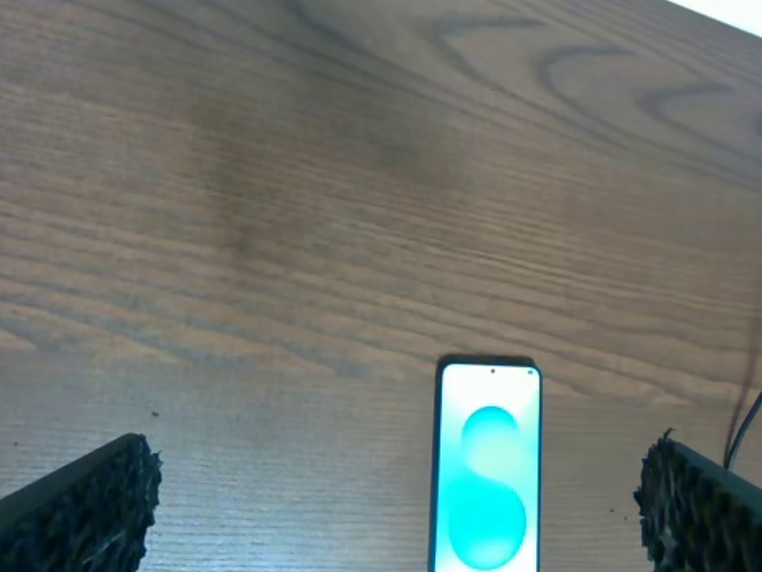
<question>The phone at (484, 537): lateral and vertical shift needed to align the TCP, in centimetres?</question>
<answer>right 5.2 and down 22.3</answer>
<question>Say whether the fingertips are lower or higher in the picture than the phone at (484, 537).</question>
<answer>higher</answer>
